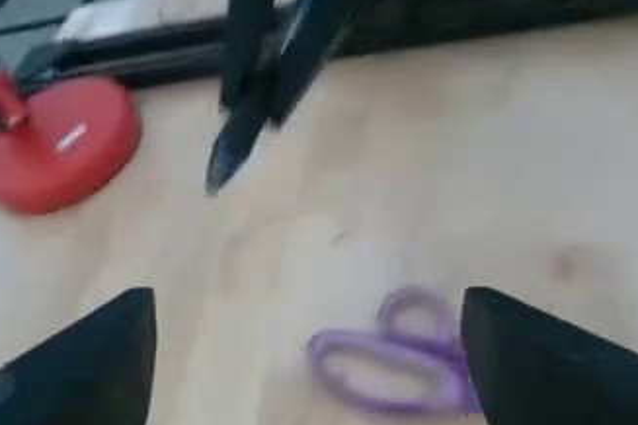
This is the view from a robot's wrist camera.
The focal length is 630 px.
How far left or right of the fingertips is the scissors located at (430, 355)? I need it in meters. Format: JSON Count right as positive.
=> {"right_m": 0.080}
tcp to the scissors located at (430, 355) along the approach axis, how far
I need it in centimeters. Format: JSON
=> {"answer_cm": 18.5}
